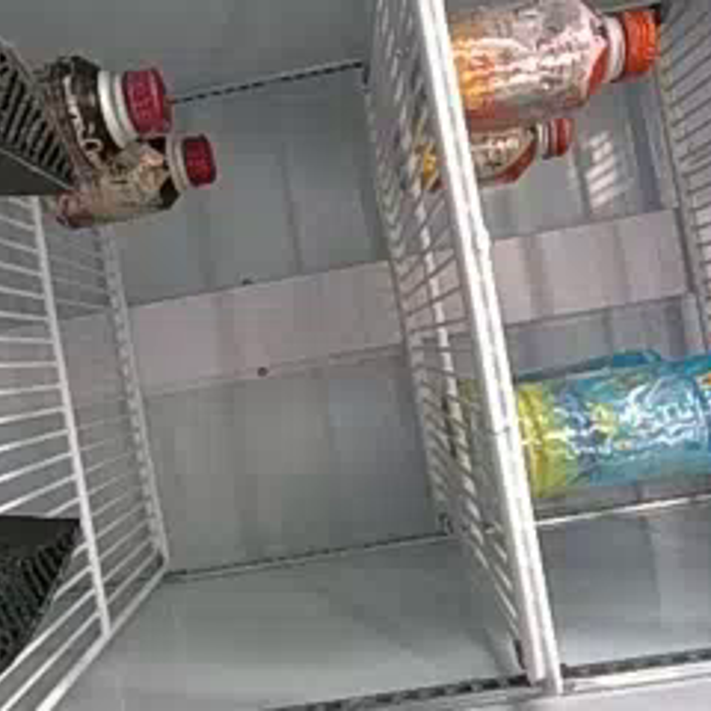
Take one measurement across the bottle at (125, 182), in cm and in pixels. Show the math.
True span ≈ 12.9 cm
Edges: (47, 204), (210, 160)
Span in the image = √((210 − 47)² + (204 − 160)²) = 169 px
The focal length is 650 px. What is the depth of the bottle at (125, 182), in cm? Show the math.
Distance = focal length × true span / span in the image = 650 × 12.9 / 169 = 49.6 cm
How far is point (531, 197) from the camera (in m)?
0.647
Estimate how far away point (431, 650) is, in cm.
39.9
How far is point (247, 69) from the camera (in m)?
0.593
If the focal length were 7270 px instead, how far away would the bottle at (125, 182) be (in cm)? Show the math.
Distance = focal length × true span / span in the image = 7270 × 12.9 / 169 = 554.9 cm
